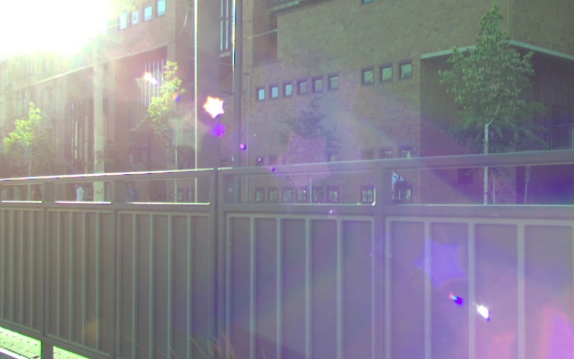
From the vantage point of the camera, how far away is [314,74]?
3452cm

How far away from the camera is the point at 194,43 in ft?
7.97

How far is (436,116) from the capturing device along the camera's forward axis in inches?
1216

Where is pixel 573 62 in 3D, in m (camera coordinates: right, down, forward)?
(14.91, -5.91, 29.95)

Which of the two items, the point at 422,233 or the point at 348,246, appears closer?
the point at 348,246

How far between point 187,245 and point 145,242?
179cm

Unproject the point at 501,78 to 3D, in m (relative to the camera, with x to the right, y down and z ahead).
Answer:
(5.13, -2.32, 13.77)

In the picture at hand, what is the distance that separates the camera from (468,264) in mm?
11783

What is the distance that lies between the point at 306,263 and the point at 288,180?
2356cm

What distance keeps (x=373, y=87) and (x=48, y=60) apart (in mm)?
39084

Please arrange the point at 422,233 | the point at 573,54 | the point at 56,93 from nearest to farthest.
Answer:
the point at 422,233 → the point at 573,54 → the point at 56,93

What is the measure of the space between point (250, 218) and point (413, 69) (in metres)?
14.2

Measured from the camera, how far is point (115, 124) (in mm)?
49685

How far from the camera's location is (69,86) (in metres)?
55.5

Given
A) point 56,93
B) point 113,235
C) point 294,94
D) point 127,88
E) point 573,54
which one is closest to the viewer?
point 113,235

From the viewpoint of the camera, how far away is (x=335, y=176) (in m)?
33.2

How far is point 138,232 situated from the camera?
19794 mm

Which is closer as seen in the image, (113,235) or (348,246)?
(348,246)

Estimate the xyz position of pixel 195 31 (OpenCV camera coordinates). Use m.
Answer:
(-0.38, -0.60, 2.45)

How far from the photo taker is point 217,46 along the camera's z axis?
7.91ft

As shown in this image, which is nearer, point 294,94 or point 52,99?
point 294,94

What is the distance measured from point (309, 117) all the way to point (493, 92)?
17559 millimetres

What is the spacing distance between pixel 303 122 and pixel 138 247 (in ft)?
50.7
